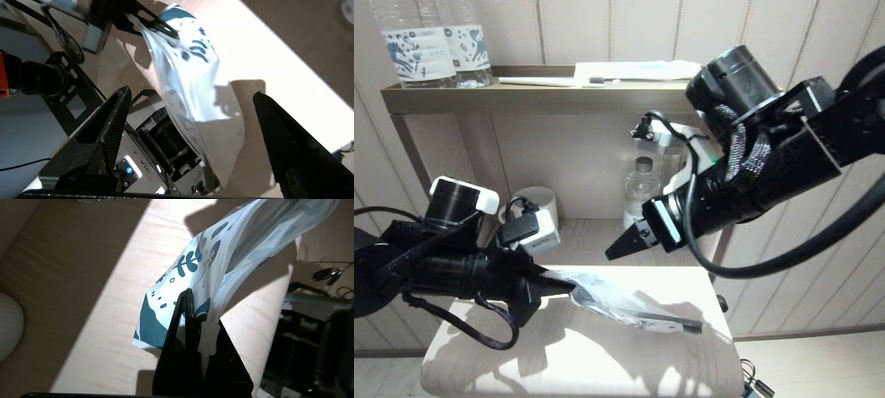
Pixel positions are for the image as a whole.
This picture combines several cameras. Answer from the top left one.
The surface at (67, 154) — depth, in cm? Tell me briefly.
The surface at (67, 154) appears at a camera distance of 6.7 cm.
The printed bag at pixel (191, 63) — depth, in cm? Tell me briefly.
In this image, the depth of the printed bag at pixel (191, 63) is roughly 20.4 cm.
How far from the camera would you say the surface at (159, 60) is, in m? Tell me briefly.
The surface at (159, 60) has a depth from the camera of 0.190 m.
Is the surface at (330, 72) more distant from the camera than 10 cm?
Yes.
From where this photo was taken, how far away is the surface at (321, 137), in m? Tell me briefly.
The z-distance from the camera to the surface at (321, 137) is 0.243 m.
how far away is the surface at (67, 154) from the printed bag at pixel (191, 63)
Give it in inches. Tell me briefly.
From the printed bag at pixel (191, 63) to the surface at (67, 154) it is 6.4 in.
